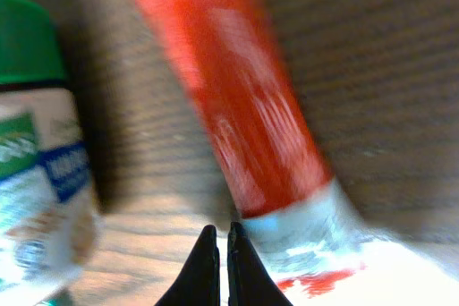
What's the range from the camera to the green-lidded Knorr jar seen at 17,222? [cm] 7.3
How far does the green-lidded Knorr jar seen at 17,222 sit to either side of the jaws? [cm] Count right as positive. -5.1
